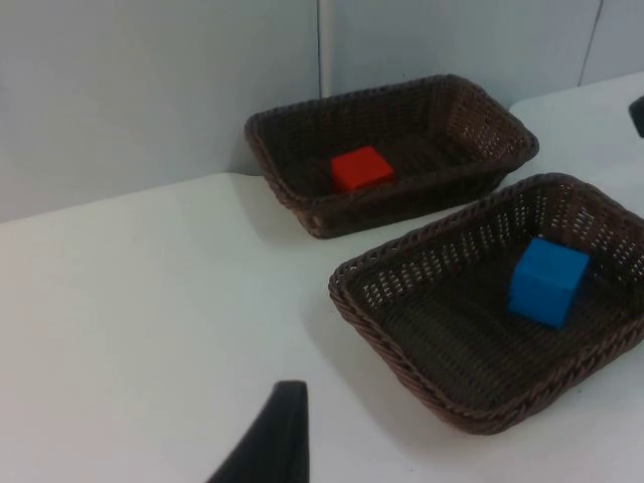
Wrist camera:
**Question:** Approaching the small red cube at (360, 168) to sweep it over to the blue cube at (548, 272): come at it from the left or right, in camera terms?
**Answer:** left

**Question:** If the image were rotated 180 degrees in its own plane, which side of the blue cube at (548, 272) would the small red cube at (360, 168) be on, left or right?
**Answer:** right

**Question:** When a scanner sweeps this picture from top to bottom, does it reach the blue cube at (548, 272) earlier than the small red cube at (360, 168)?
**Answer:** no

